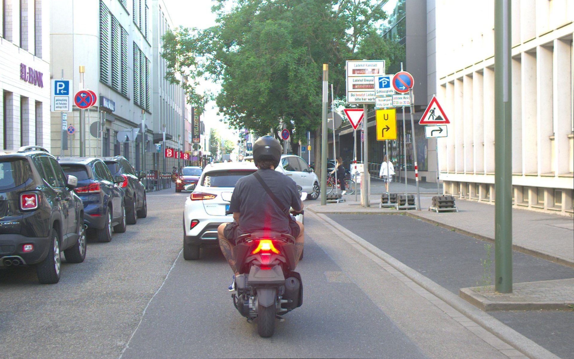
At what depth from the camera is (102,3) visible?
49678mm

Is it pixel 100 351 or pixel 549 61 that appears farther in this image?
pixel 549 61

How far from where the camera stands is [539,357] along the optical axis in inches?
319

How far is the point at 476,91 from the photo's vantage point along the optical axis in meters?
31.5

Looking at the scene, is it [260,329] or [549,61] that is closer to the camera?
[260,329]

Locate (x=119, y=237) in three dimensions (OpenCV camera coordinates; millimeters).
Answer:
(-3073, 1129, 18959)

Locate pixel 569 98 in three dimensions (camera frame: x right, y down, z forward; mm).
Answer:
(6218, -1687, 22390)

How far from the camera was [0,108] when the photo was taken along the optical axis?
28744 mm

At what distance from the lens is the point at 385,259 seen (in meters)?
16.3

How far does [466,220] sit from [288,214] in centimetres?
1469

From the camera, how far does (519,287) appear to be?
39.2ft

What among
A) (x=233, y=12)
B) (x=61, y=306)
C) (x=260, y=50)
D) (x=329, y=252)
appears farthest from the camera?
(x=233, y=12)

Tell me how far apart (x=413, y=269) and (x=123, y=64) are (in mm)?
45010

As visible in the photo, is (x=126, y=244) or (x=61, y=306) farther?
(x=126, y=244)

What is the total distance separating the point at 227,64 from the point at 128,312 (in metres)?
43.0

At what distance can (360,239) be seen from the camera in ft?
66.3

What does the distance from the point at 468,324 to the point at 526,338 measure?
1.09 m

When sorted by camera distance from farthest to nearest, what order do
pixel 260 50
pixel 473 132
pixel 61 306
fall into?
pixel 260 50 → pixel 473 132 → pixel 61 306

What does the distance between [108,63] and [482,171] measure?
2475 cm

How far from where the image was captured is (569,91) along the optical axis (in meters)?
22.4

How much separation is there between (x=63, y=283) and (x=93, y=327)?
3150 mm

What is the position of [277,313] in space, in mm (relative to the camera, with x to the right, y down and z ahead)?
(-63, 1097, 8236)

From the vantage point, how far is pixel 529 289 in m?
11.3
